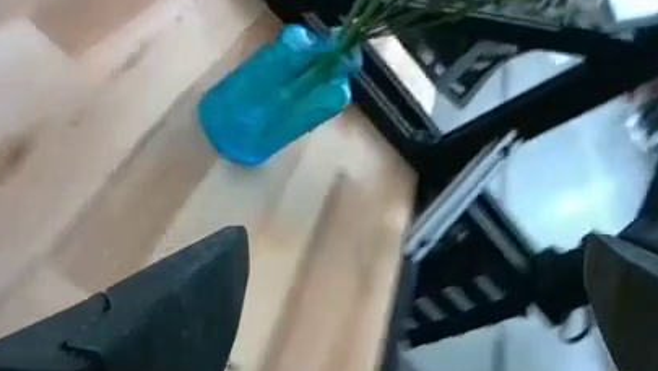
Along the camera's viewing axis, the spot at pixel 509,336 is 235 cm out.
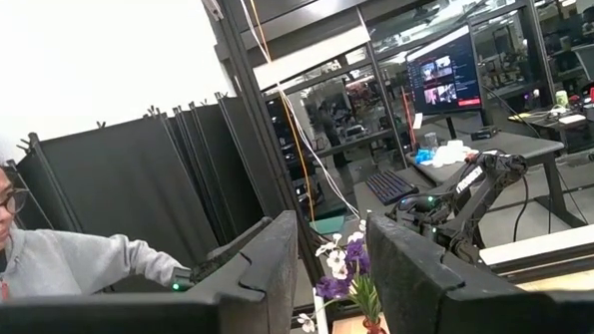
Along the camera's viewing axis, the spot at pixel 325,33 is 336 cm out.
